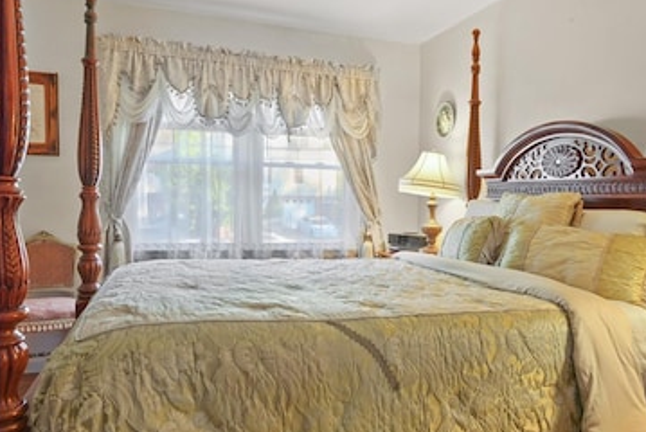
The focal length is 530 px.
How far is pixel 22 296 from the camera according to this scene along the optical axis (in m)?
1.25

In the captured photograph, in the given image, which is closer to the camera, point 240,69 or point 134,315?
point 134,315

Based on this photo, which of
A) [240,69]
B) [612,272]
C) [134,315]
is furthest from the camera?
[240,69]

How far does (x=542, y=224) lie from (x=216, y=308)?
160 cm

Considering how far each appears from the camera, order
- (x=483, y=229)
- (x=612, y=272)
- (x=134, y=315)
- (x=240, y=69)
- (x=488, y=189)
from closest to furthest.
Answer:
(x=134, y=315), (x=612, y=272), (x=483, y=229), (x=488, y=189), (x=240, y=69)

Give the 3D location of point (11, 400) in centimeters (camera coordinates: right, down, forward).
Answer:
(-69, 41, 128)

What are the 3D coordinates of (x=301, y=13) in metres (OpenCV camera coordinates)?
(-0.15, -1.57, 4.08)

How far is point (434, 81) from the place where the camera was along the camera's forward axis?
4564 mm

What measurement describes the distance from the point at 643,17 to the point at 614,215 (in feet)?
3.36

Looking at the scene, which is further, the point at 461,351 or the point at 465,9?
the point at 465,9

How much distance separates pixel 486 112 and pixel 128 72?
8.66 feet

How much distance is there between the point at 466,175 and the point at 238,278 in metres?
2.05

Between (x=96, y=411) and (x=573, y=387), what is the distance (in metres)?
1.41

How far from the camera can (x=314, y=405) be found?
150 cm

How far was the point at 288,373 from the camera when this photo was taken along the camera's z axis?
1.50m

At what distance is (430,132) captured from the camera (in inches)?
181

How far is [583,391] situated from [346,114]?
325cm

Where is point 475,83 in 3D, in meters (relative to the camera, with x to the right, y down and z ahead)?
(1.09, -0.94, 3.62)

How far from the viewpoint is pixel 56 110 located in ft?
12.8

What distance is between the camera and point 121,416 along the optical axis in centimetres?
137

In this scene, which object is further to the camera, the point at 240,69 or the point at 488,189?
the point at 240,69

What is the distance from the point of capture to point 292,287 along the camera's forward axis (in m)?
2.21

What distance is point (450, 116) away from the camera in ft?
13.9
